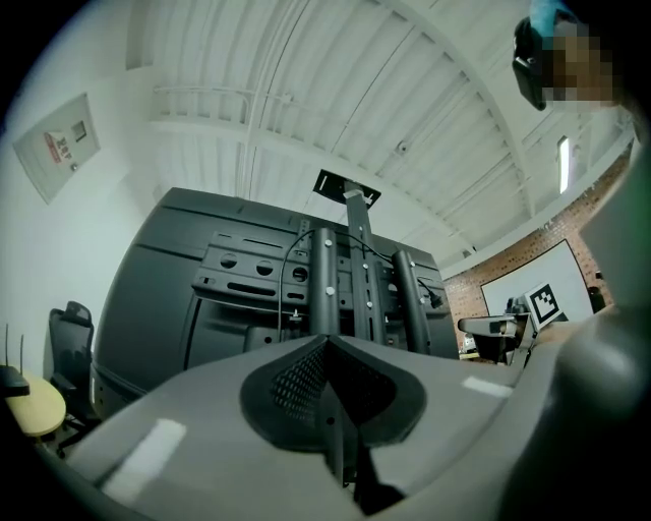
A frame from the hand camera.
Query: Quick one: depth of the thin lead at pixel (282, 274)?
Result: 26.1 cm
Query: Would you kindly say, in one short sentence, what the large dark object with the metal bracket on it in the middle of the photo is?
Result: It is the back of a large mounted screen.
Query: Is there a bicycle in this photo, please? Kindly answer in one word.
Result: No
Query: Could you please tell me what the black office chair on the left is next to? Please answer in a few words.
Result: A round yellowish table
